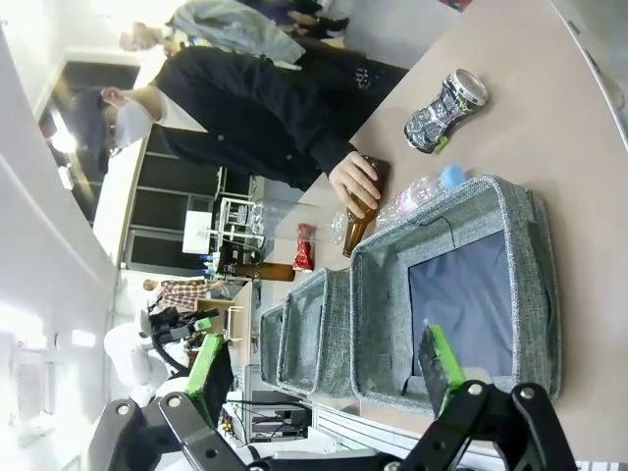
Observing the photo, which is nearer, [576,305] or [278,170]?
[576,305]

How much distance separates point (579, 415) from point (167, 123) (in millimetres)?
992

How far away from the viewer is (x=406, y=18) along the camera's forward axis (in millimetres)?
2028

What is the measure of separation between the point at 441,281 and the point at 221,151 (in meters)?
0.698

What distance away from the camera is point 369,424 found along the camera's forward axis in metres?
0.812

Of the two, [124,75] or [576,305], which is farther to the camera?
[124,75]

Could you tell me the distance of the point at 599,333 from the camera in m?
0.237

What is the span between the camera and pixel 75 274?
3.332 meters

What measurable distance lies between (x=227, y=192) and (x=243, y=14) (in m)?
4.127

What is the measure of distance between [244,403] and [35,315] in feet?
6.529

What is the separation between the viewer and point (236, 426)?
85.31 inches

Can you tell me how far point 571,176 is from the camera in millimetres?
281

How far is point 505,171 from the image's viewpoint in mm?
367

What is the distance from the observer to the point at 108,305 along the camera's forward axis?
4.612 metres

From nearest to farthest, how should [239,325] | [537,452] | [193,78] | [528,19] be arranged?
[537,452], [528,19], [193,78], [239,325]

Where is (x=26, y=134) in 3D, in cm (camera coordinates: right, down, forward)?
(-222.8, -83.8, 200.2)

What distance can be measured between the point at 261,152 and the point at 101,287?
4457mm

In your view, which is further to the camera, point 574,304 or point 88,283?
point 88,283

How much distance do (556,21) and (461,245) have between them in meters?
0.304

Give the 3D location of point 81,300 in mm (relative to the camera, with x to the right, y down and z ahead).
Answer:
(-2736, 672, 3526)

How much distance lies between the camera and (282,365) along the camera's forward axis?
31.00 inches

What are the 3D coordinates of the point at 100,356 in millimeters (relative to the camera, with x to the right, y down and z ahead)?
(-2920, 1541, 4074)

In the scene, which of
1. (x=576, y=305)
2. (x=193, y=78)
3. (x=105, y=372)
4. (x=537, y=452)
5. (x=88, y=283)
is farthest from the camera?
(x=105, y=372)
